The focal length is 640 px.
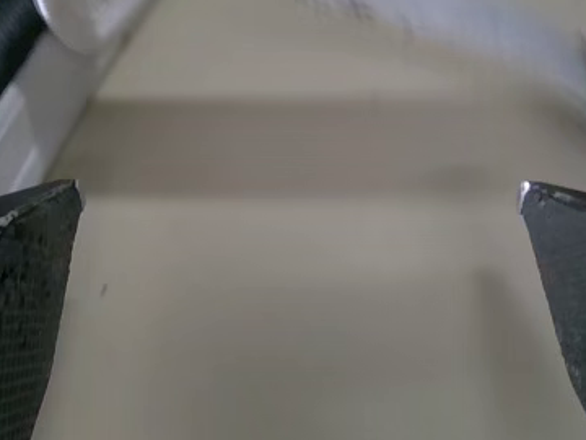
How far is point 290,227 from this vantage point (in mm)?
135

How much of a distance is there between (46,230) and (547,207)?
0.233 feet

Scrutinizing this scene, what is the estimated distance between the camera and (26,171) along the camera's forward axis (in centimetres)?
12.9

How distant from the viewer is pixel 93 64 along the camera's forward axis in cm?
15.2

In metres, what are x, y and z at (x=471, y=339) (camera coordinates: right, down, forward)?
(0.031, 0.021, 0.117)

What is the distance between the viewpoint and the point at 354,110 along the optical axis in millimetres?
150

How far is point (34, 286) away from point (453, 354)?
0.072 metres

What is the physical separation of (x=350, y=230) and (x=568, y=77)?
0.212 feet

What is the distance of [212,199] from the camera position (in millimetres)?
139

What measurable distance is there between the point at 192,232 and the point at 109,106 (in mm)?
40

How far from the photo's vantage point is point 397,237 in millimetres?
131

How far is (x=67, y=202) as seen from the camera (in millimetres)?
91

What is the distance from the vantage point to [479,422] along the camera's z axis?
107mm

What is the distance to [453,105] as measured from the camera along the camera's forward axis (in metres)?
0.147

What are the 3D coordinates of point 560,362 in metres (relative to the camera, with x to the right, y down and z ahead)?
(0.043, 0.023, 0.110)

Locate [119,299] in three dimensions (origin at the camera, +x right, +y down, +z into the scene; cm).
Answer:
(-3.4, 1.5, 12.3)
